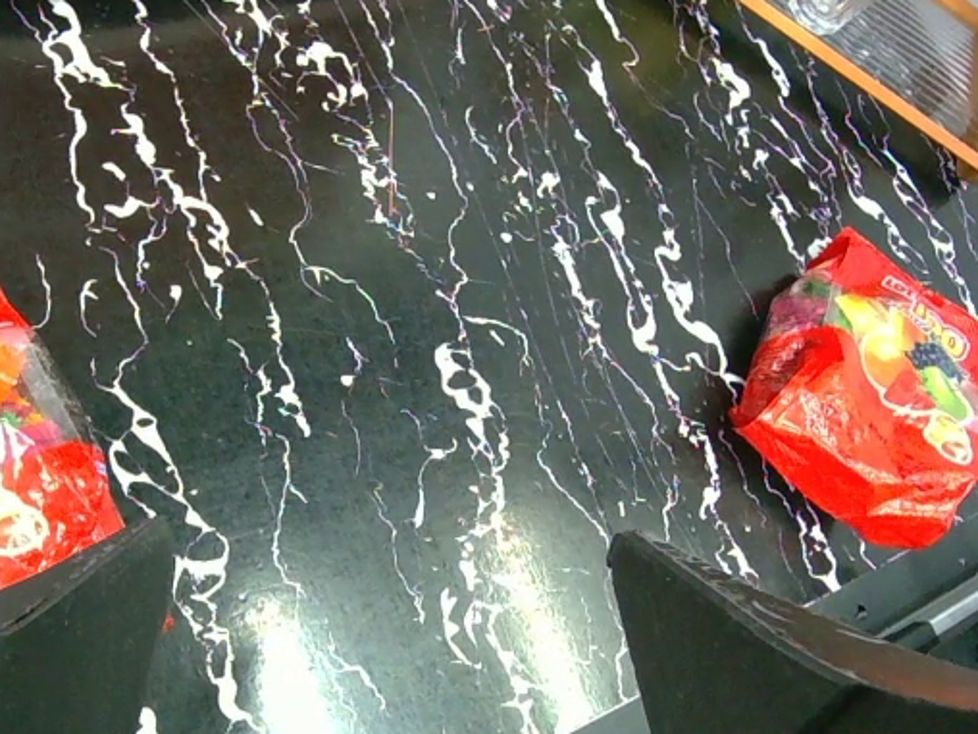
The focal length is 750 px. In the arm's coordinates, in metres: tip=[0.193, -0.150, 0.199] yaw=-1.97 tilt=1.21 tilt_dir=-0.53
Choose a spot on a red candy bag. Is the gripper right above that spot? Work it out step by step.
Red candy bag: pixel (869, 405)
Going straight down, the gripper lands at: (246, 618)
Offset right in the picture ≈ 0.324 m
Offset up in the picture ≈ 0.125 m
Picture right, in the arm's axes = (cos(yaw), sin(yaw)) = (cos(-1.97), sin(-1.97)) = (-0.389, -0.921)
Picture up, in the arm's axes = (-sin(yaw), cos(yaw)) = (0.921, -0.389)
Move = offset right × picture right + offset up × picture up = 0.324 × (-0.389, -0.921) + 0.125 × (0.921, -0.389) = (-0.011, -0.347) m
Goal = tip + move = (0.193, -0.150) + (-0.011, -0.347) = (0.182, -0.497) m
Distance to move = √((-0.011)² + (-0.347)²) = 0.347 m
Lined up (within 0.02 m)? 0.347 ≥ 0.02, so no
